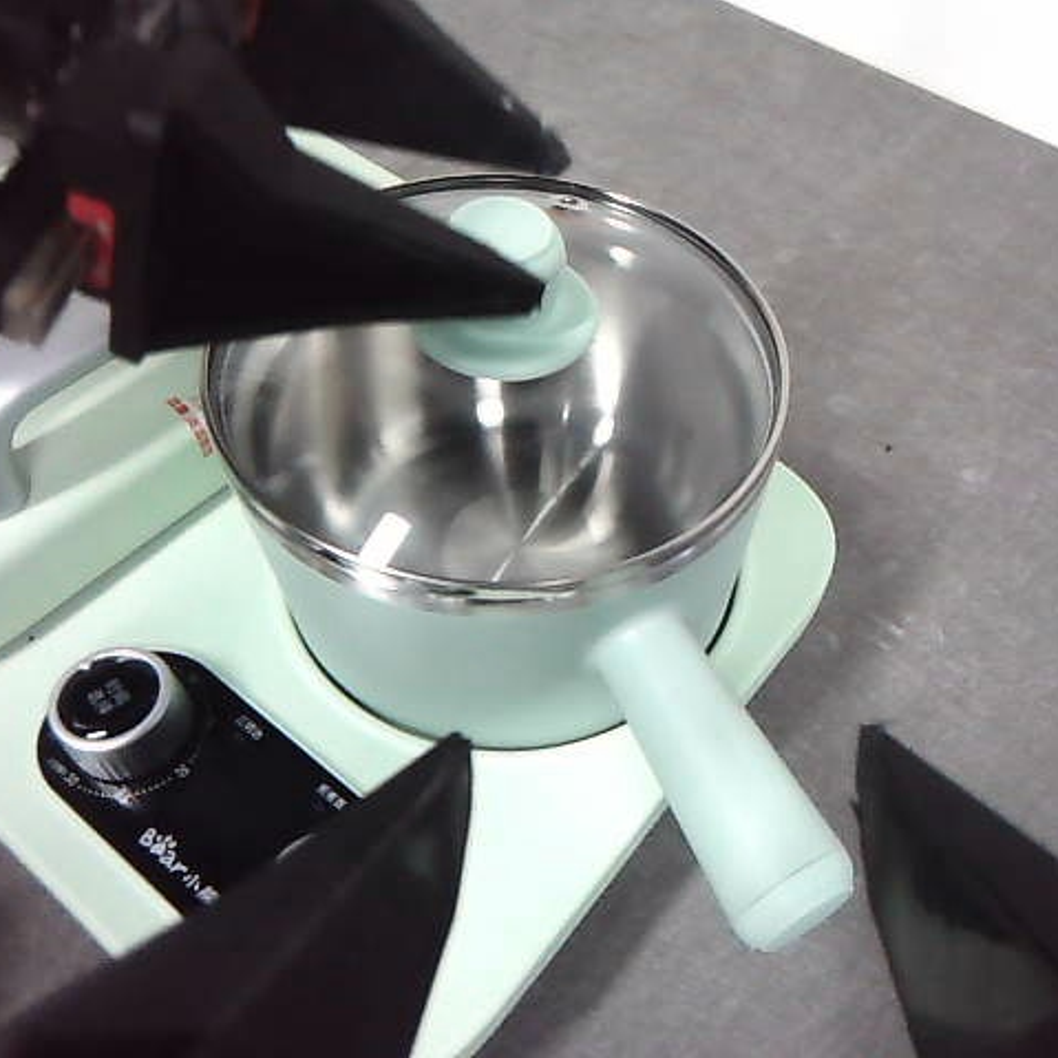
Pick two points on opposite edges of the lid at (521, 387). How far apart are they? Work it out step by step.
True size ≈ 15.2 cm
Opposite edges: (206, 387), (785, 387)
Size in the image = 785 - 206 = 579 px
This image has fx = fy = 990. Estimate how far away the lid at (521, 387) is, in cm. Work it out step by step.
Depth = focal length × true size / size in the image = 990 × 15.2 / 579 = 26.0 cm
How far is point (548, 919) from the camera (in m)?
0.275
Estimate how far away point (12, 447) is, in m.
0.286
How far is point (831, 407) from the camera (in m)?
0.478
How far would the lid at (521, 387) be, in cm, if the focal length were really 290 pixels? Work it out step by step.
Depth = focal length × true size / size in the image = 290 × 15.2 / 579 = 7.6 cm
